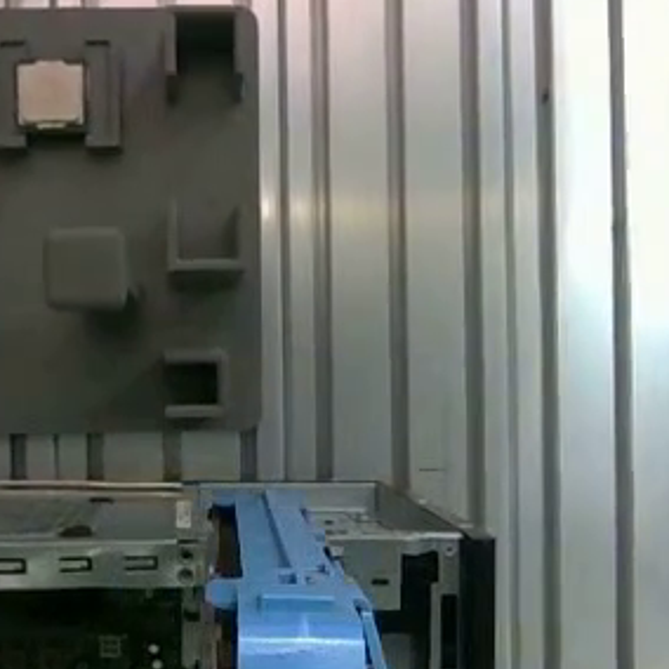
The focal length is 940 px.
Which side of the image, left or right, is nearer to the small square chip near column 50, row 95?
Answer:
Left
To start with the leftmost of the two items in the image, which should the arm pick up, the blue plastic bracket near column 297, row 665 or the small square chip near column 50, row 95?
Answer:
The small square chip
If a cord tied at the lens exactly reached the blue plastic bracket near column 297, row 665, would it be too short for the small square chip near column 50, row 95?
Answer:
Yes
